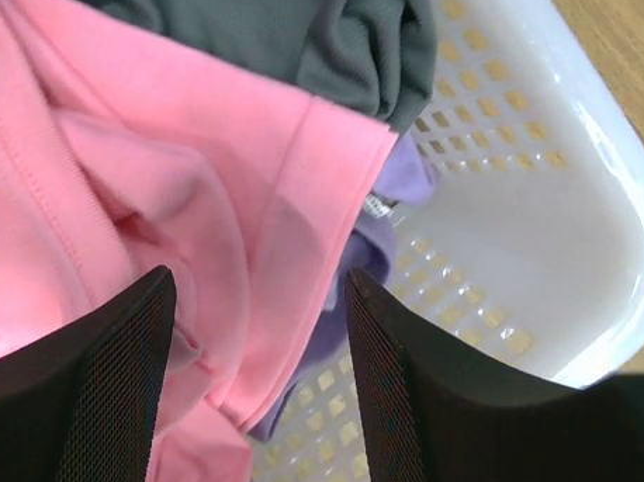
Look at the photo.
> Which of the two, point <208, 367> or point <542, 54>, is further from the camera? Reply in plain English.
In terms of distance to the camera, between point <208, 367> and point <542, 54> the larger belongs to point <208, 367>.
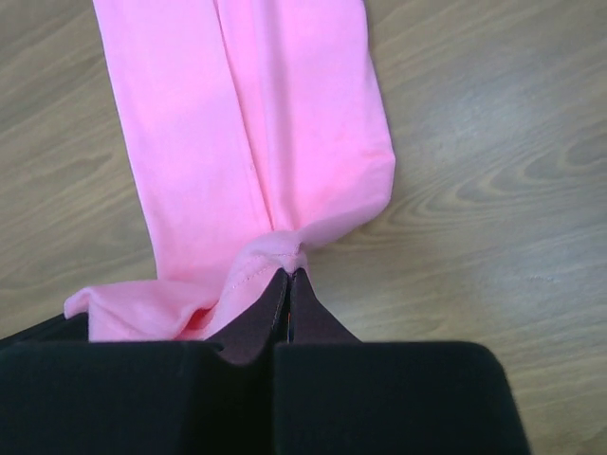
> Which of the two, point <446, 241> or point <195, 356>, is further from the camera? Reply in plain English.
In terms of distance to the camera, between point <446, 241> and point <195, 356> the larger belongs to point <446, 241>.
